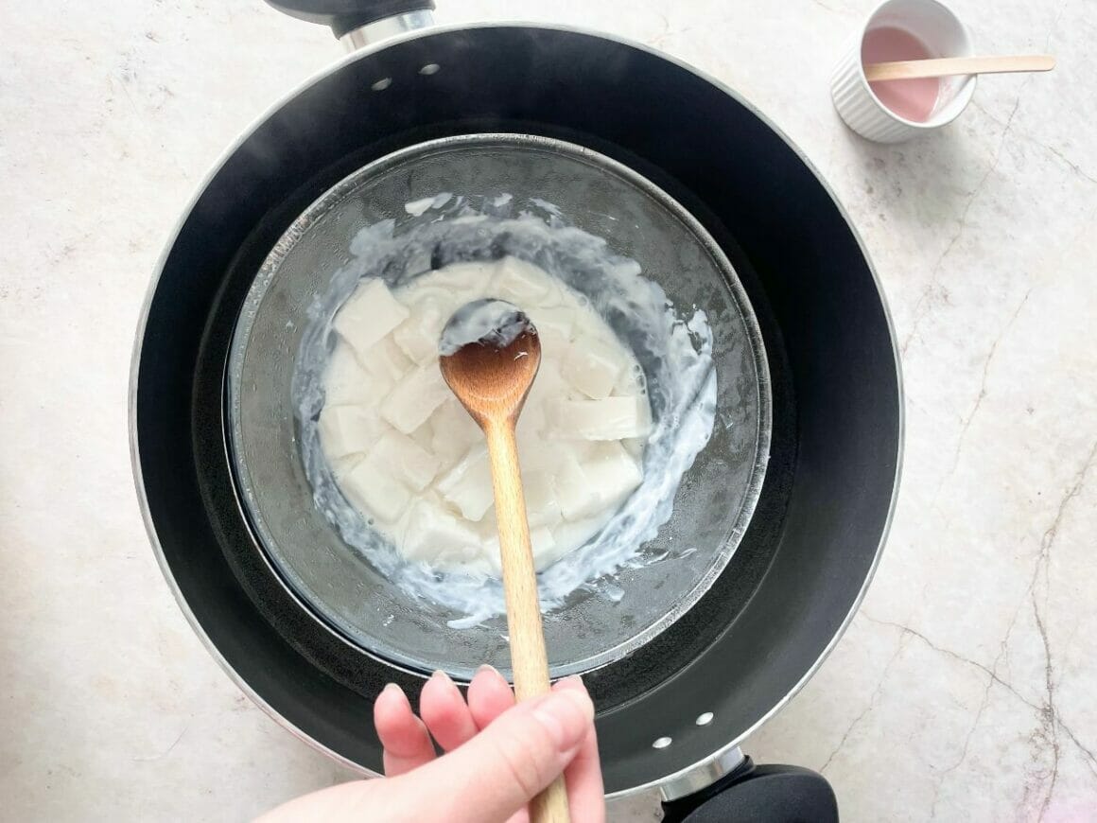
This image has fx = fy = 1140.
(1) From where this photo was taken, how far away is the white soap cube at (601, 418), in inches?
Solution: Looks like 17.2 inches.
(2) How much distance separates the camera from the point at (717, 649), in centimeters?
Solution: Estimated at 41.0 centimeters.
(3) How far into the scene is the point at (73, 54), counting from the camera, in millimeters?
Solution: Roughly 445 millimeters from the viewpoint.
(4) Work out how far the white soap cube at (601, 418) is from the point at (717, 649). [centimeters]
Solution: The distance is about 9.6 centimeters.
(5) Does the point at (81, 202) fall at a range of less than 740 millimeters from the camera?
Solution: yes
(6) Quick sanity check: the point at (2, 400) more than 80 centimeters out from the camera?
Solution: no
